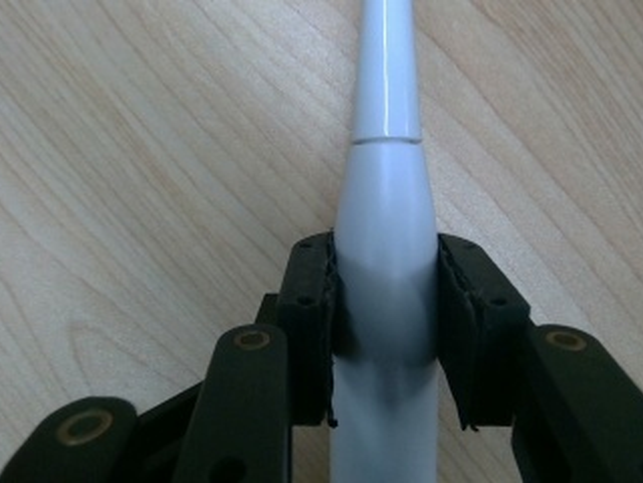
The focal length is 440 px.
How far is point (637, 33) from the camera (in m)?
0.11
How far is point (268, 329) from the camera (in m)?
0.07
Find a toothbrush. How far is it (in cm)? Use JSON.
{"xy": [384, 365], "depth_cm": 8.6}
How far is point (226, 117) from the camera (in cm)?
10.8
